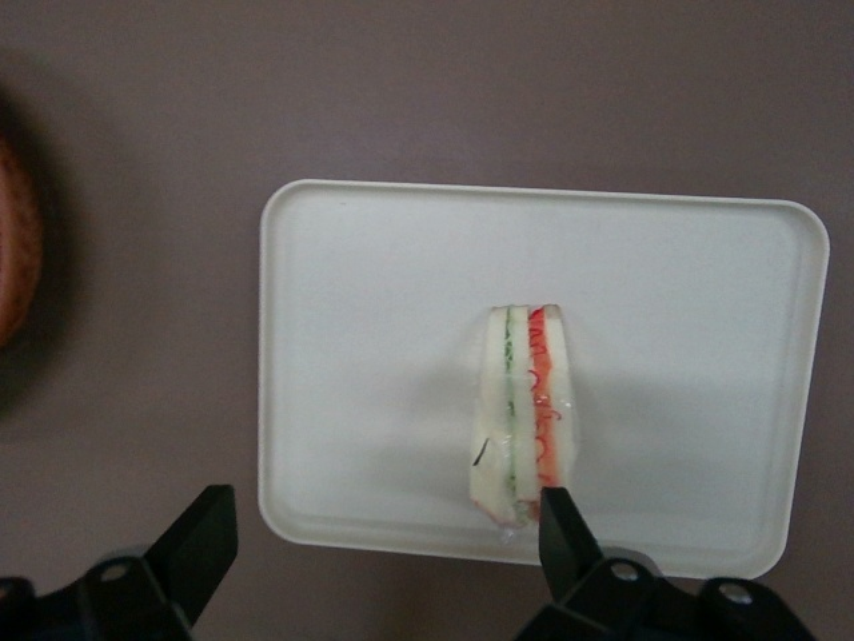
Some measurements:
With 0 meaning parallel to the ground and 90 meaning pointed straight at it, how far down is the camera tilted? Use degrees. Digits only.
82
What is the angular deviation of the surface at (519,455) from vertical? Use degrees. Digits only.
65
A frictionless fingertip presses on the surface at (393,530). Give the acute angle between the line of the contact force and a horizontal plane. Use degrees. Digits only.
90
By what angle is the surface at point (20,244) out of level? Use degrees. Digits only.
89
